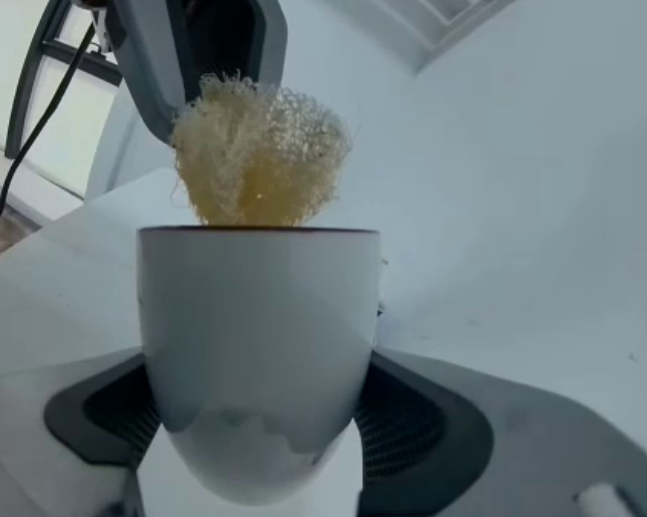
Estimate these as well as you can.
Can you measure the scrubber at pixel (257, 161) to the spot at (341, 31)?
(A) 175.1 centimetres
(B) 274.8 centimetres
(C) 71.1 centimetres
(D) 111.6 centimetres
D
Camera-to-scrubber at pixel (257, 161) range?
(A) 19.4 centimetres
(B) 10.9 centimetres
(C) 6.2 centimetres
(D) 3.5 centimetres
C
Could you check if the spot at (367, 77) is closer to the camera than 120 centimetres?
(A) Yes
(B) No
A
please estimate depth for the white cup at pixel (254, 346)
(A) 9.6 centimetres
(B) 20.1 centimetres
(C) 42.2 centimetres
(D) 4.6 centimetres
D
